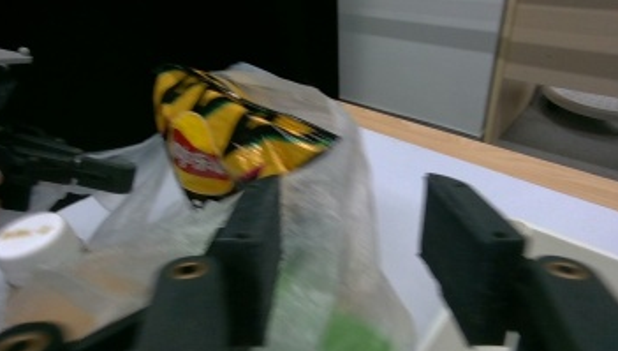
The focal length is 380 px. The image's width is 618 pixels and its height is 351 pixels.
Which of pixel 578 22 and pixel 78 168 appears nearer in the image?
pixel 78 168

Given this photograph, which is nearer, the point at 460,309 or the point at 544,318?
the point at 544,318

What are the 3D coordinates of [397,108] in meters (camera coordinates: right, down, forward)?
(0.377, -0.286, 1.628)

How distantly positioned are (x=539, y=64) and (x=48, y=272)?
1.465 m

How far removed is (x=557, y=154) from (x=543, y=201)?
127.4cm

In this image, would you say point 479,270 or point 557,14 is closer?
point 479,270

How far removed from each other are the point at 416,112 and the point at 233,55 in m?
0.768

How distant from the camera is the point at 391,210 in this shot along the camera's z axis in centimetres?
40.3

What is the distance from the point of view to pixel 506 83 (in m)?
1.412

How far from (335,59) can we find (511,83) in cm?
69.6

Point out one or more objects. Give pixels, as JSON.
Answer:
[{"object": "chips bag", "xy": [222, 140]}]

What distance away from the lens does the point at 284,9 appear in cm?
144.6

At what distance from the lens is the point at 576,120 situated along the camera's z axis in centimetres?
162.6

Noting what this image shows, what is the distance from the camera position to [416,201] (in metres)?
0.412

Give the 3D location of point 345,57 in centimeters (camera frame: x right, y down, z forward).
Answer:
(15.8, -50.2, 162.9)

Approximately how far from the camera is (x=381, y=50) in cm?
153.2

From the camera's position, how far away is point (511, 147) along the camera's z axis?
151.6 centimetres

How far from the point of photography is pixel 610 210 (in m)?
0.370
